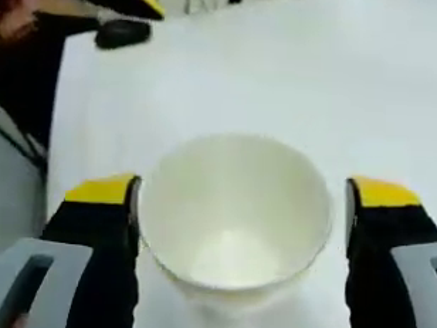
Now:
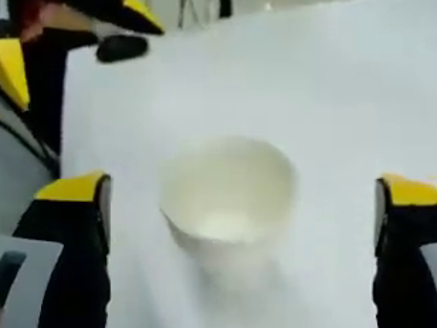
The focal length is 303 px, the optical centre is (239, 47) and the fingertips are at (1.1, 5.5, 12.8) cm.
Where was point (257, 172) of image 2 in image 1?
[265, 174]
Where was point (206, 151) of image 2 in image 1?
[208, 148]
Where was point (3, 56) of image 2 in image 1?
out of view
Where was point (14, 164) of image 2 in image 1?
out of view
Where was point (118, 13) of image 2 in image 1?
out of view
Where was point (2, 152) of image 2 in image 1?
out of view
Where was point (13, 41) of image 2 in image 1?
out of view
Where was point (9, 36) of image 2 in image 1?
out of view
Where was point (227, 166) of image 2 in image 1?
[231, 166]
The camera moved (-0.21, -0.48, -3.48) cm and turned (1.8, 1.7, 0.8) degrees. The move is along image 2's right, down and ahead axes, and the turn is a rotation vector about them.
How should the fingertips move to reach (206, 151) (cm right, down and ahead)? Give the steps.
In image 1: (208, 148)
Lens distortion: small
Corrected for the turn = (208, 148) rotated by (-1.8, -1.7, -0.8) degrees = (200, 160)
Disparity in y = 160 - 151 = 9 px, too small to triangulate
Estimated depth ≈ 17.3 cm
Right of the camera ≈ -2.0 cm
Down from the camera ≈ 6.2 cm
From the fingertips = (right, down, depth) - fingertips = (-2.0, 6.2, 17.3) - (1.1, 5.5, 12.8) = (-3.1, 0.7, 4.5) cm
Is that point where the fingertips would close? no
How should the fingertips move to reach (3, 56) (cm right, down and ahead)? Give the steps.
In image 1: out of view, so can't triangulate
Estimated depth ≈ 15.0 cm
Right of the camera ≈ -15.1 cm
Down from the camera ≈ 0.5 cm
From the fingertips = (right, down, depth) - fingertips = (-15.1, 0.5, 15.0) - (1.1, 5.5, 12.8) = (-16.2, -5.0, 2.2) cm
Is that point where the fingertips would close? no
